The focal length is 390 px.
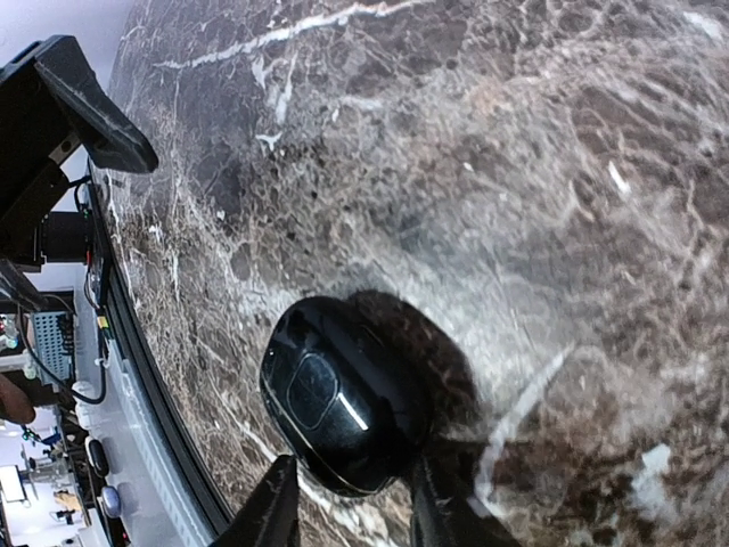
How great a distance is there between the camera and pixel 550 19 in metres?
0.068

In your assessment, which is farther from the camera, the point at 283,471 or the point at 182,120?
the point at 182,120

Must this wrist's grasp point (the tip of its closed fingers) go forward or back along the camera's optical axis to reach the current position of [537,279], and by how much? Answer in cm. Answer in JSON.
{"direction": "back", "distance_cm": 1.8}

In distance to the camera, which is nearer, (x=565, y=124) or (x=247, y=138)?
(x=565, y=124)

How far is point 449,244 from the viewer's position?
3.58 inches

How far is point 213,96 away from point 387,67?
0.382ft

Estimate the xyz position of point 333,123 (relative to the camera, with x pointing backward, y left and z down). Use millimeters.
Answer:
(-117, 6, -47)

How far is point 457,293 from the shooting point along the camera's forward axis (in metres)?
0.090

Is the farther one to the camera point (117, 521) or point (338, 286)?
point (117, 521)

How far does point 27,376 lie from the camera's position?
3.001ft

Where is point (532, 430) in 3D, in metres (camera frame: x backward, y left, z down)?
(-0.076, -0.040, 0.034)

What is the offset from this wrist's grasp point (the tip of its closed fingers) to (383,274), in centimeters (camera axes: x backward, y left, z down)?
(-1.2, -0.8, -5.2)

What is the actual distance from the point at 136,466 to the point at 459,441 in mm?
379

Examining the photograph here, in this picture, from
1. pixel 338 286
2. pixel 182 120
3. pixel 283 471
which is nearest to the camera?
pixel 283 471

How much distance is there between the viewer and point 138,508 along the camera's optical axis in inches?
14.13

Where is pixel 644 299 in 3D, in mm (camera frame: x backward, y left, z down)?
(-60, -55, 5)

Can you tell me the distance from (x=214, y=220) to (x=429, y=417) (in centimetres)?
13.3

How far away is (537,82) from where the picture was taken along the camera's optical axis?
7.3cm

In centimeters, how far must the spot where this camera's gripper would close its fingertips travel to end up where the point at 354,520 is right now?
3.8

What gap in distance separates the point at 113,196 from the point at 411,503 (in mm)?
390

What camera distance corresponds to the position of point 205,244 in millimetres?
181

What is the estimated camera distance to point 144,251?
0.257 m

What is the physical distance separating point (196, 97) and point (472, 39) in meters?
0.168

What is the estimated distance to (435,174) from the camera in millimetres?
92

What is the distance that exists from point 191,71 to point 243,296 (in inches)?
5.93

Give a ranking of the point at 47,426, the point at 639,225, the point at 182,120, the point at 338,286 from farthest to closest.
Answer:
the point at 47,426, the point at 182,120, the point at 338,286, the point at 639,225

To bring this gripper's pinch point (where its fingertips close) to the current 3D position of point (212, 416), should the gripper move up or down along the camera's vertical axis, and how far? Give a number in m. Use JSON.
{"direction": "down", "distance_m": 0.021}
